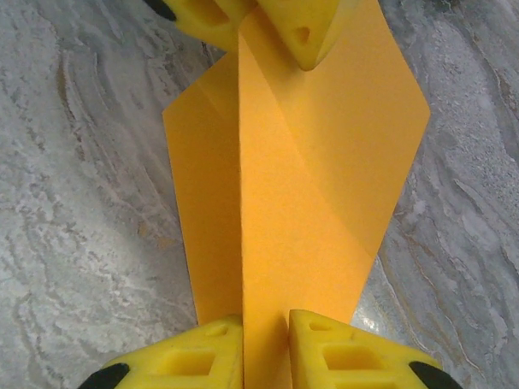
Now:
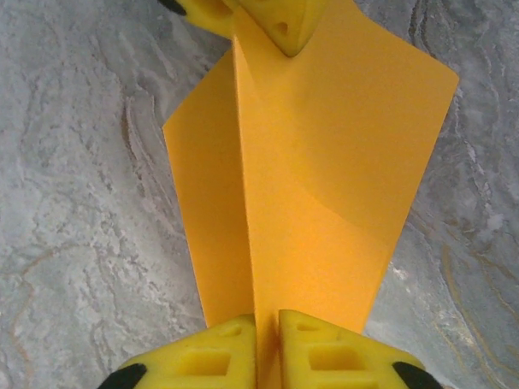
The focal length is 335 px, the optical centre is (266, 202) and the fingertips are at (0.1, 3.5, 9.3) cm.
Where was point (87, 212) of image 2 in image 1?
[12, 172]
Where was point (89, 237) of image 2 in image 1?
[14, 200]
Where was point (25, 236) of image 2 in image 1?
out of view
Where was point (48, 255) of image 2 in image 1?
out of view
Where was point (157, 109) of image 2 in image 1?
[101, 68]
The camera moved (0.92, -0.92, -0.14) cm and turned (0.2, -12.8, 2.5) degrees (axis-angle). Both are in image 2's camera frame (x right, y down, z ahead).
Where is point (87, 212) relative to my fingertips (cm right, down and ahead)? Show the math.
Match in image 1: (12, 172)
Lens distortion: small
Corrected for the turn = (12, 172) rotated by (-0.2, 12.8, -2.5) degrees = (113, 185)
Shift in y = 185 - 212 = -27 px
Pixels from centre = 185 - 202 = -17 px
Depth = (focal length × move down - pixels from centre × move ahead) / shift = (335 × (-0.92) - (-17) × (-0.14)) / (-27) = (-308.2 - 2.38) / (-27) = -310.58 / (-27) = 11.5 cm
Right of the camera = (x - centre x) × depth / focal length = (87 - 266) × 11.5 / 335 = -6.1 cm
Down from the camera = (y - centre y) × depth / focal length = (212 - 202) × 11.5 / 335 = 0.3 cm
From the fingertips = (right, down, depth) - fingertips = (-6.1, 0.3, 11.5) - (0.1, 3.5, 9.3) = (-6.2, -3.2, 2.2) cm
Between the fingers? no
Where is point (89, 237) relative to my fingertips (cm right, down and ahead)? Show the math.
Match in image 1: (14, 200)
Lens distortion: small
Corrected for the turn = (14, 200) rotated by (-0.2, 12.8, -2.5) degrees = (116, 209)
Shift in y = 209 - 237 = -28 px
Pixels from centre = 209 - 202 = 7 px
Depth = (focal length × move down - pixels from centre × move ahead) / shift = (335 × (-0.92) - 7 × (-0.14)) / (-28) = (-308.2 - (-0.98)) / (-28) = -307.22 / (-28) = 11.0 cm
Right of the camera = (x - centre x) × depth / focal length = (89 - 266) × 11.0 / 335 = -5.8 cm
Down from the camera = (y - centre y) × depth / focal length = (237 - 202) × 11.0 / 335 = 1.1 cm
From the fingertips = (right, down, depth) - fingertips = (-5.8, 1.1, 11.0) - (0.1, 3.5, 9.3) = (-5.9, -2.4, 1.7) cm
Between the fingers? no
